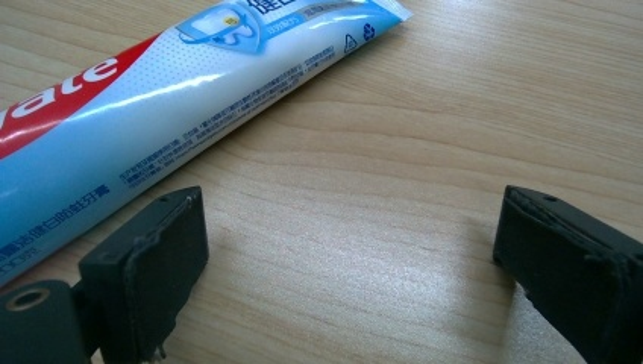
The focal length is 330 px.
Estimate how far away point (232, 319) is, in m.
0.09
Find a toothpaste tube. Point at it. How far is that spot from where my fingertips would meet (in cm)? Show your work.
Where the fingertips would meet: at (347, 200), depth ≈ 11.2 cm
Toothpaste tube: at (108, 131), depth ≈ 8.9 cm
Ahead = object depth − fingertip depth = 8.9 − 11.2 = -2.3 cm
Right of the fingertips ≈ -6.7 cm
Down from the fingertips ≈ -2.0 cm
Total distance = √(ahead² + right² + down²) = √((-2.3)² + (-6.7)² + (-2.0)²) = 7.4 cm
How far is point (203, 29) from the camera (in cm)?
11.1
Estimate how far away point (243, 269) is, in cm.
10.1
